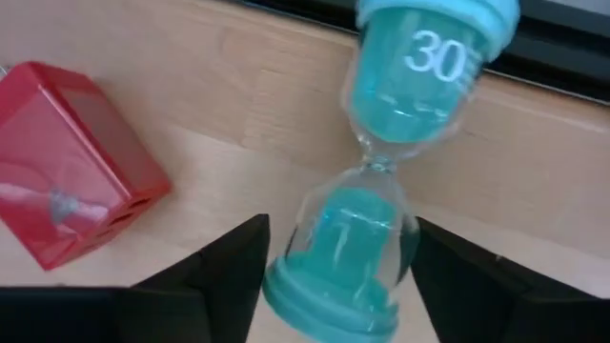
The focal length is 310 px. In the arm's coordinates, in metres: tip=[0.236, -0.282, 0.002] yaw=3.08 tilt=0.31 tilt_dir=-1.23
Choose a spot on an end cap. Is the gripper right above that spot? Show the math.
End cap: pixel (323, 300)
Going straight down, the gripper lands at: (336, 228)
Offset right in the image ≈ -0.002 m
Offset up in the image ≈ -0.013 m
Image right, in the arm's axes = (cos(yaw), sin(yaw)) = (cos(3.08), sin(3.08)) = (-0.998, 0.062)
Image up, in the arm's axes = (-sin(yaw), cos(yaw)) = (-0.062, -0.998)
Move = offset right × image right + offset up × image up = -0.002 × (-0.998, 0.062) + (-0.013) × (-0.062, -0.998) = (0.003, 0.013) m
Target = tip + move = (0.236, -0.282) + (0.003, 0.013) = (0.239, -0.269) m
Distance to move = √(0.003² + 0.013²) = 0.013 m
Lined up (within 0.02 m)? 0.013 < 0.02, so yes
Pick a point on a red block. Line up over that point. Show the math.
Red block: pixel (68, 171)
Going straight down, the gripper lands at: (336, 228)
Offset right in the image ≈ -0.083 m
Offset up in the image ≈ 0.021 m
Image right, in the arm's axes = (cos(yaw), sin(yaw)) = (cos(3.08), sin(3.08)) = (-0.998, 0.062)
Image up, in the arm's axes = (-sin(yaw), cos(yaw)) = (-0.062, -0.998)
Move = offset right × image right + offset up × image up = -0.083 × (-0.998, 0.062) + 0.021 × (-0.062, -0.998) = (0.082, -0.026) m
Target = tip + move = (0.236, -0.282) + (0.082, -0.026) = (0.318, -0.308) m
Distance to move = √(0.082² + (-0.026)²) = 0.086 m
Lined up already (within 0.02 m)? 0.086 ≥ 0.02, so no
